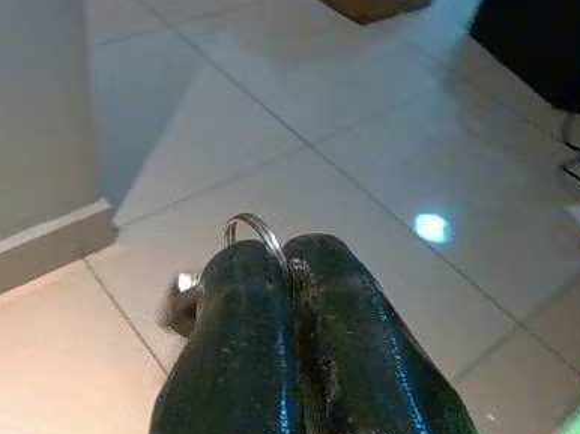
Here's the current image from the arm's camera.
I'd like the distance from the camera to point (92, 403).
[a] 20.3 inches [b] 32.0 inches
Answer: b
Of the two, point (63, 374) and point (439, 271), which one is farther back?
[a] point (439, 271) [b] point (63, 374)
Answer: a
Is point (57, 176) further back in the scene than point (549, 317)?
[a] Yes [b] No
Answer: b
